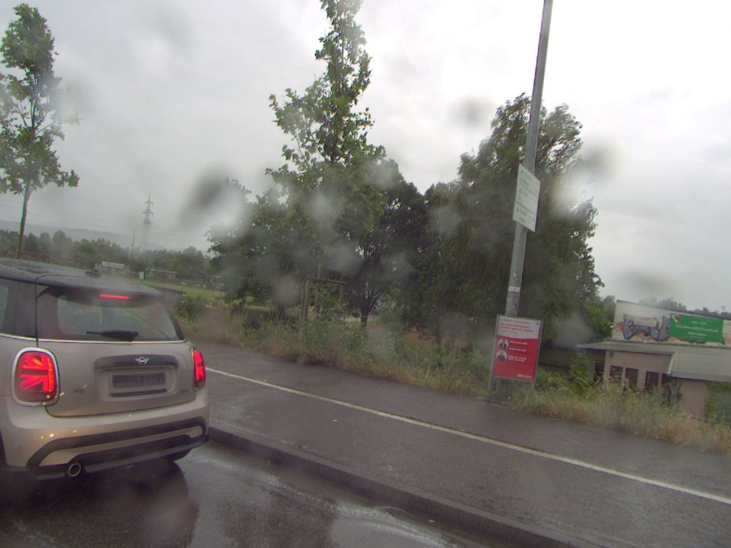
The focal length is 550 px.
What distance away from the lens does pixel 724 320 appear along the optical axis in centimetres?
4825

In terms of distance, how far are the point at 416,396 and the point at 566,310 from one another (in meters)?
43.4

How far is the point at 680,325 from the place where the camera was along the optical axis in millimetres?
49820

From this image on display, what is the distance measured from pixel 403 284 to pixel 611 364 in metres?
18.3

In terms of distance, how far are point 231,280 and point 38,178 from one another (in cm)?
2470

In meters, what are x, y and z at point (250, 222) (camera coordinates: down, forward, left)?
(-4.36, 48.22, 10.14)

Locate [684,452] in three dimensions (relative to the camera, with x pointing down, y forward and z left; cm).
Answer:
(204, 649, -376)

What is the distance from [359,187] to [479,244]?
80.7ft

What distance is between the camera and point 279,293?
46.7 metres

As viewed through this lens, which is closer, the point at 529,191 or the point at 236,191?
the point at 529,191

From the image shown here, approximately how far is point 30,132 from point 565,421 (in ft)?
58.5

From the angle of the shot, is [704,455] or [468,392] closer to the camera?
[704,455]

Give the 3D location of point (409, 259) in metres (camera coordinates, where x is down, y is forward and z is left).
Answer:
(-0.94, 38.54, -3.04)

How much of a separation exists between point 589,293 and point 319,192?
1827 inches

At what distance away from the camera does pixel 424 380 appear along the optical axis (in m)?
8.85

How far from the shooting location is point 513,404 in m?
7.71

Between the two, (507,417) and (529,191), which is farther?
(529,191)

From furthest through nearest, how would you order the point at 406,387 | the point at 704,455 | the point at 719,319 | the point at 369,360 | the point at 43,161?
the point at 719,319 → the point at 43,161 → the point at 369,360 → the point at 406,387 → the point at 704,455

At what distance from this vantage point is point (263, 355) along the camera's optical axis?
9787 mm

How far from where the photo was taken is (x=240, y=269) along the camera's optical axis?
137 feet

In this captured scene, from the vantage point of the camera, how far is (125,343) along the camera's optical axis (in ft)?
11.6

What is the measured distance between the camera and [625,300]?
52178 mm

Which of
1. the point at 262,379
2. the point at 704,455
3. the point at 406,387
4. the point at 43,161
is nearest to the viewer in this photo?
the point at 704,455
